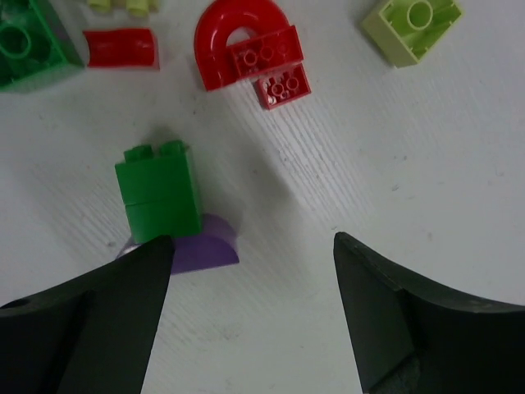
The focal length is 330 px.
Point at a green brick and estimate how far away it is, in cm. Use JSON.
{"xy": [405, 28], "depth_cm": 15.3}
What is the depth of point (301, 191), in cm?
18.9
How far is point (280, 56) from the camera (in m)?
0.150
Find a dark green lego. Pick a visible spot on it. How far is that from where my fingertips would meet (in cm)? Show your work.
Where the fingertips would meet: pixel (252, 241), depth ~ 14.9 cm
Dark green lego: pixel (157, 185), depth ~ 14.5 cm
Ahead = object depth - fingertip depth = 14.5 - 14.9 = -0.4 cm
Right of the fingertips ~ -4.2 cm
Down from the fingertips ~ -2.6 cm
Distance = sqrt(ahead**2 + right**2 + down**2) = sqrt((-0.4)**2 + (-4.2)**2 + (-2.6)**2) = 5.0 cm
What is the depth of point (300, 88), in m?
0.165
